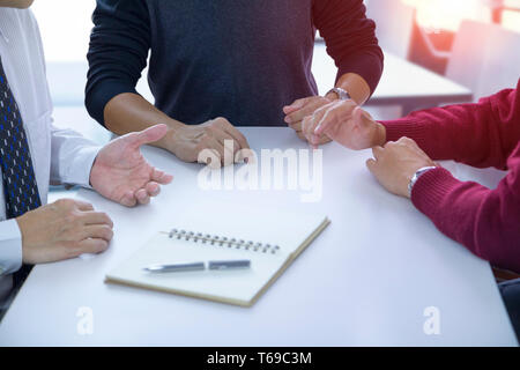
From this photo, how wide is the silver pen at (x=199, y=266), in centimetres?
Probably around 1.0 cm.
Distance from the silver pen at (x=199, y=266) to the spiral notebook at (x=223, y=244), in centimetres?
Roughly 6.4 cm.
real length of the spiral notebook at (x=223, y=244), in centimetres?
I'd guess 29.5 cm.
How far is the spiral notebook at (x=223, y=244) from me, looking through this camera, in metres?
I'd estimate 1.091 m.
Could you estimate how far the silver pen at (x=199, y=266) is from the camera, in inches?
Estimated at 40.9 in.
